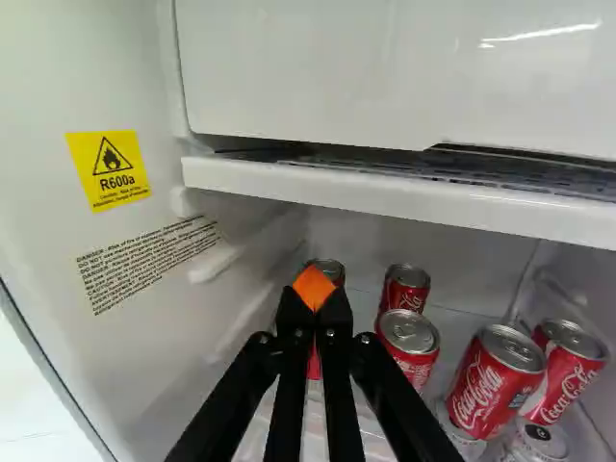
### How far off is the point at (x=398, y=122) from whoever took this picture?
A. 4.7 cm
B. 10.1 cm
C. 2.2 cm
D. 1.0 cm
B.

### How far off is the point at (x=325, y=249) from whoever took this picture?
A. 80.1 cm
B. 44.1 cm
B.

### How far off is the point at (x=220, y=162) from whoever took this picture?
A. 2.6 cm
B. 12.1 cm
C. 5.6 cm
B.

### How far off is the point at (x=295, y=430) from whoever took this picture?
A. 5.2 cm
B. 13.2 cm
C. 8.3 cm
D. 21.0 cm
C.

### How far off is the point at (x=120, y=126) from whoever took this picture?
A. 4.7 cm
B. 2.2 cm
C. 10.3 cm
C.

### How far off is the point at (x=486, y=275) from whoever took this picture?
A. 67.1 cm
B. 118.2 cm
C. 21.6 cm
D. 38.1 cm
D.

